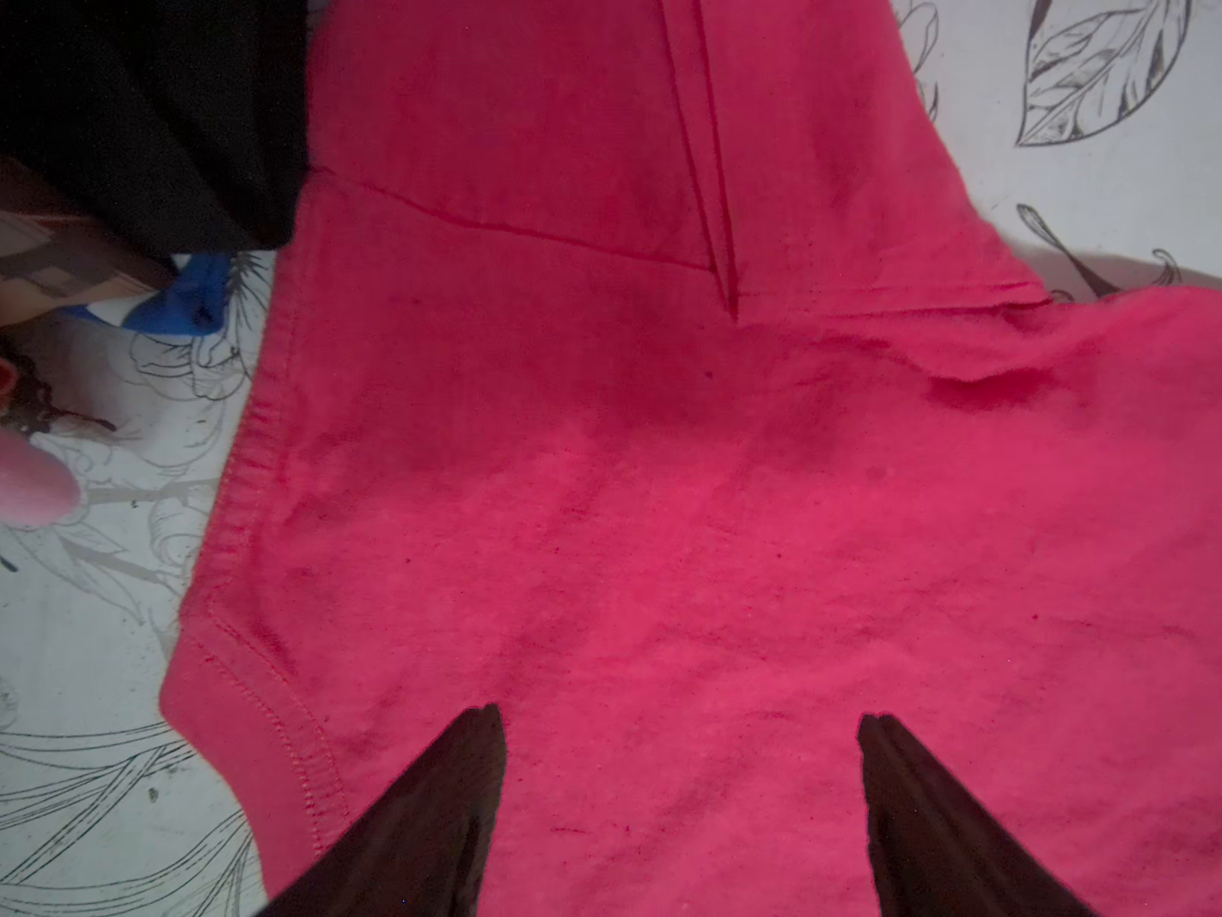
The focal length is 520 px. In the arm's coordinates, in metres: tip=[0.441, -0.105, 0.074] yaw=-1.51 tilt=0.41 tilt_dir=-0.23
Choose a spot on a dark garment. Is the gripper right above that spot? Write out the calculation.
Dark garment: at (143, 100)
Spot straight below the gripper: (661, 613)
Gap right in the image ≈ -0.106 m
Gap up in the image ≈ 0.116 m
Image right, in the arm's axes = (cos(yaw), sin(yaw)) = (cos(-1.51), sin(-1.51)) = (0.061, -0.998)
Image up, in the arm's axes = (-sin(yaw), cos(yaw)) = (0.998, 0.061)
Move = gap right · image right + gap up · image up = -0.106 · (0.061, -0.998) + 0.116 · (0.998, 0.061) = (0.109, 0.113) m
Goal = tip + move = (0.441, -0.105) + (0.109, 0.113) = (0.550, 0.008) m
Distance to move = √(0.109² + 0.113²) = 0.157 m
Lined up (within 0.02 m)? 0.157 ≥ 0.02, so no
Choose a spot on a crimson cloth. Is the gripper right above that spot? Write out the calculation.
Crimson cloth: at (693, 463)
Spot straight below the gripper: (661, 613)
Gap right in the image ≈ 0.010 m
Gap up in the image ≈ 0.041 m
Image right, in the arm's axes = (cos(yaw), sin(yaw)) = (cos(-1.51), sin(-1.51)) = (0.061, -0.998)
Image up, in the arm's axes = (-sin(yaw), cos(yaw)) = (0.998, 0.061)
Move = gap right · image right + gap up · image up = 0.010 · (0.061, -0.998) + 0.041 · (0.998, 0.061) = (0.042, -0.007) m
Goal = tip + move = (0.441, -0.105) + (0.042, -0.007) = (0.483, -0.112) m
Distance to move = √(0.042² + (-0.007)²) = 0.043 m
Lined up (within 0.02 m)? 0.043 ≥ 0.02, so no
